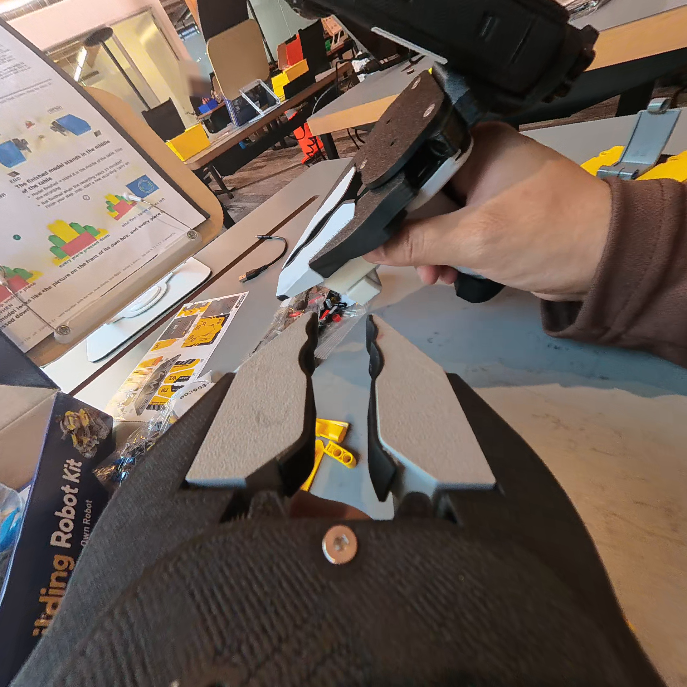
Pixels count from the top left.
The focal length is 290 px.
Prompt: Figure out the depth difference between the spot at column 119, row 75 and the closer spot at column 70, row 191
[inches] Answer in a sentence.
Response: Along the optical axis, the spot at column 119, row 75 is offset behind the spot at column 70, row 191 by 174.8 inches.

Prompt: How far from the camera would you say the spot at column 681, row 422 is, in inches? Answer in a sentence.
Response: Seen from the camera, the spot at column 681, row 422 lies at a depth of 5.4 inches.

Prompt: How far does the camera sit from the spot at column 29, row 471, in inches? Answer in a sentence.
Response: The picture puts the spot at column 29, row 471 at a depth of 11.3 inches.

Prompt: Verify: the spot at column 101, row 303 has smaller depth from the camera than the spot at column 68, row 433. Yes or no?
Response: no

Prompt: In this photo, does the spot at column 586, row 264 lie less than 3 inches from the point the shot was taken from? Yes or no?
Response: no

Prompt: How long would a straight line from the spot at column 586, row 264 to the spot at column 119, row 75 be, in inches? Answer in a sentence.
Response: Measured point to point, the spot at column 586, row 264 and the spot at column 119, row 75 are 294.7 inches apart.

